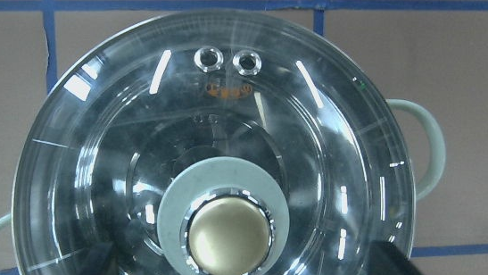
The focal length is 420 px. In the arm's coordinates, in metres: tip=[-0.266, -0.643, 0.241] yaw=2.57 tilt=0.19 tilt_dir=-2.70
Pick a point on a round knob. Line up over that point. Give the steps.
Round knob: at (228, 230)
Going straight down, the gripper lands at: (232, 237)
Error right in the image ≈ -0.001 m
Error up in the image ≈ 0.003 m
Image right, in the arm's axes = (cos(yaw), sin(yaw)) = (cos(2.57), sin(2.57)) = (-0.841, 0.541)
Image up, in the arm's axes = (-sin(yaw), cos(yaw)) = (-0.541, -0.841)
Move = error right × image right + error up × image up = -0.001 × (-0.841, 0.541) + 0.003 × (-0.541, -0.841) = (-0.001, -0.003) m
Goal = tip + move = (-0.266, -0.643) + (-0.001, -0.003) = (-0.267, -0.646) m
Distance to move = √((-0.001)² + (-0.003)²) = 0.003 m
Lined up already (within 0.02 m)? 0.003 < 0.02, so yes
